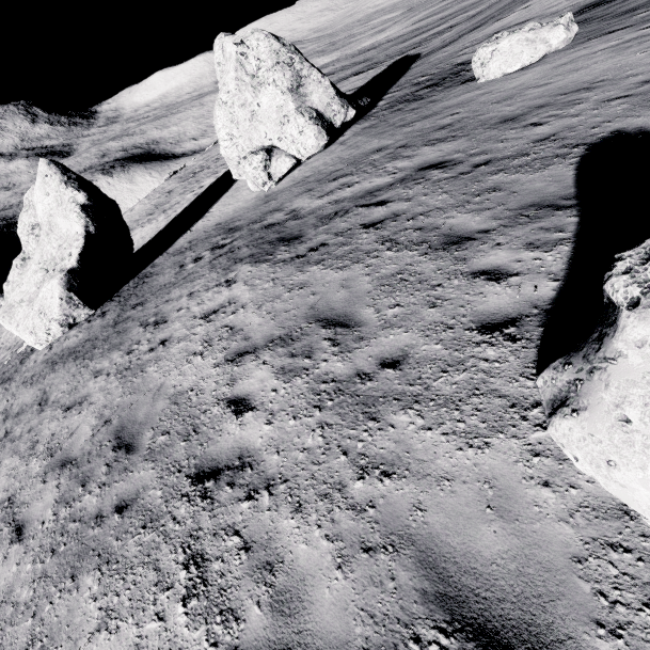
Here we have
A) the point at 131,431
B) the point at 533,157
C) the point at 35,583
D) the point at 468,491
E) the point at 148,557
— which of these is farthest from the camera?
the point at 533,157

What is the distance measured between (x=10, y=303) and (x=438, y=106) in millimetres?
19651

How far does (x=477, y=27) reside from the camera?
88.9 ft

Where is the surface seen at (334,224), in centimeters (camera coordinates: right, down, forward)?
(23, -243, 833)

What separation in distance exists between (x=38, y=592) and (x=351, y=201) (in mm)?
9514

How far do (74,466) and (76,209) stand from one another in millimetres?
12932

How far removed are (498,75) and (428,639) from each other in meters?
16.2

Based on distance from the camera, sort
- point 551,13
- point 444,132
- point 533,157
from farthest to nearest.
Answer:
point 551,13 > point 444,132 > point 533,157

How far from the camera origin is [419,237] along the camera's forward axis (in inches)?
253

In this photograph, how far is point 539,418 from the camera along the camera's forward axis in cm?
326

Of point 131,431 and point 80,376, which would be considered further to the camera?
point 80,376

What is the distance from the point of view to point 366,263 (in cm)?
646

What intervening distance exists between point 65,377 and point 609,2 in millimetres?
24944

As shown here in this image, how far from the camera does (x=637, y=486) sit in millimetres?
2425

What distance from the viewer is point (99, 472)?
17.8 feet

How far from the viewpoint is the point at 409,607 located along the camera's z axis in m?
2.61

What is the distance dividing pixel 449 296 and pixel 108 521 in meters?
5.63

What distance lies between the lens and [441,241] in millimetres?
6045

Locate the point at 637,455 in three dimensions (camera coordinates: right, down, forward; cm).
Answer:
(220, 92, 242)

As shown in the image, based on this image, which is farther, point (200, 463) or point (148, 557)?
point (200, 463)

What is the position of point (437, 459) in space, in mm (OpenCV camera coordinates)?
(1092, 1314, 3332)

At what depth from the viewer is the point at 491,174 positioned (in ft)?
23.6

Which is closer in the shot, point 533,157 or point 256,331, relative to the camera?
point 256,331
